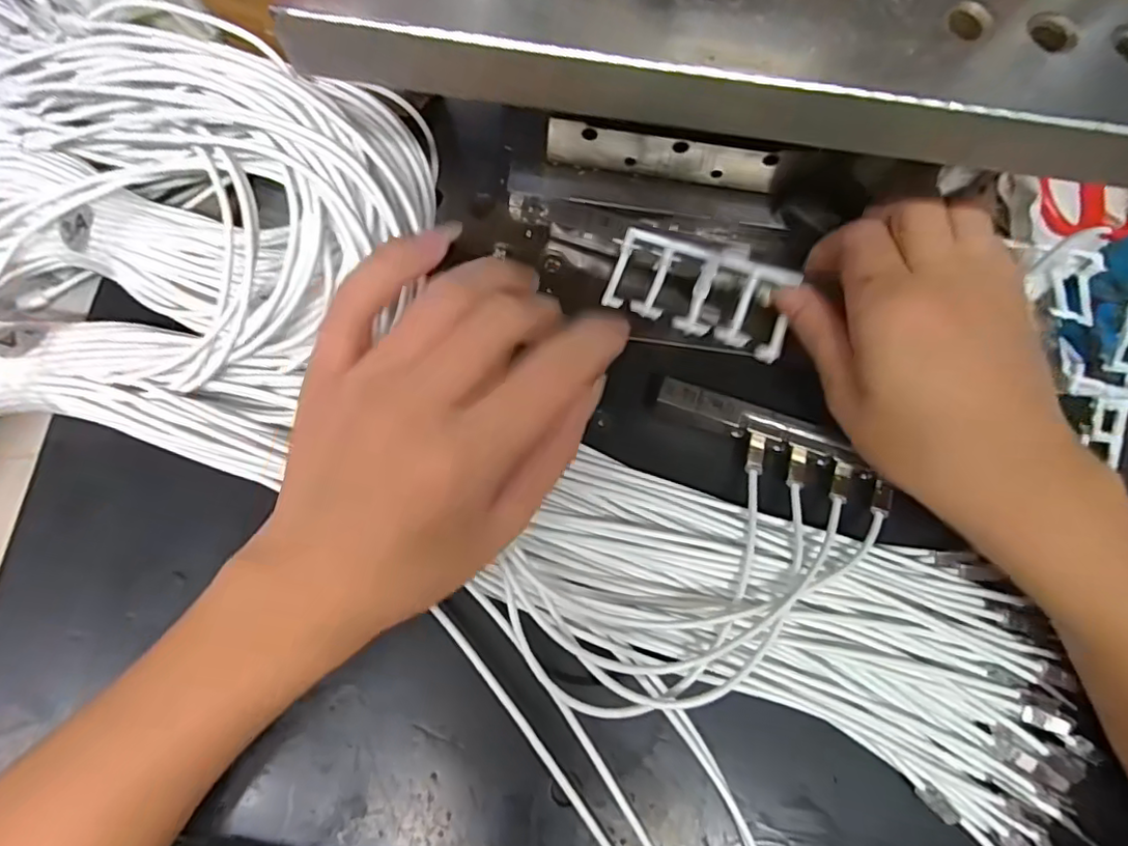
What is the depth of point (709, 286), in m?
0.316
